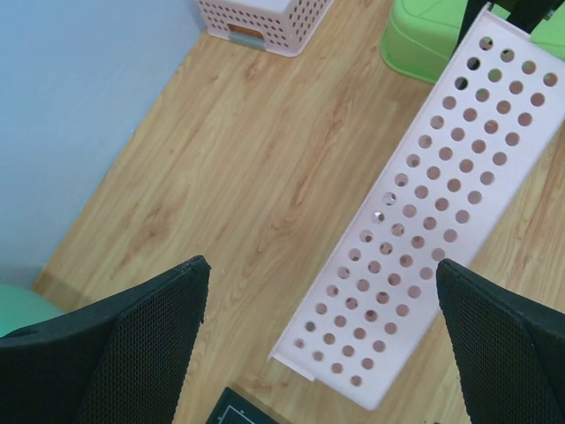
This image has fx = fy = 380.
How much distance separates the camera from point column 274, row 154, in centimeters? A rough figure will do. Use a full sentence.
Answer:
Looking through the camera, point column 274, row 154 is about 59 cm away.
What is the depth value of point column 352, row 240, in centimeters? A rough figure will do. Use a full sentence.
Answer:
Along the camera's viewing axis, point column 352, row 240 is 24 cm out.
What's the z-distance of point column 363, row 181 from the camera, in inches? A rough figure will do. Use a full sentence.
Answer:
Relative to the camera, point column 363, row 181 sits at a depth of 21 in.
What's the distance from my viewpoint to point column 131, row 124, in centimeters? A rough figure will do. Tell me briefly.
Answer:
The depth of point column 131, row 124 is 69 cm.
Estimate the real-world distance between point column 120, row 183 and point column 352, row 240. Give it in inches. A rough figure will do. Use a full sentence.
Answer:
The actual distance between point column 120, row 183 and point column 352, row 240 is close to 21 in.
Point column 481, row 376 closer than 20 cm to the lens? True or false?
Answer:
True
